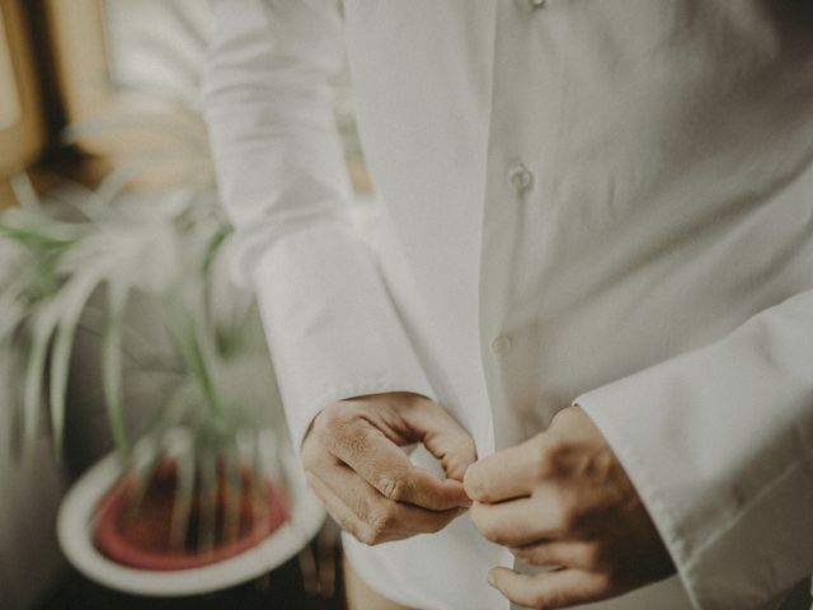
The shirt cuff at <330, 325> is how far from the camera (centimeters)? about 61 cm
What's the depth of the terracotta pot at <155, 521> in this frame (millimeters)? about 962 mm
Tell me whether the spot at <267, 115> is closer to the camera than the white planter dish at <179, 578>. yes
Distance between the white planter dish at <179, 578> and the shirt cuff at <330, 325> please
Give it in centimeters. about 37 cm
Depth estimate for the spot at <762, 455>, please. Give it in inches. about 18 in
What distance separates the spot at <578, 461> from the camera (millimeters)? about 459 mm
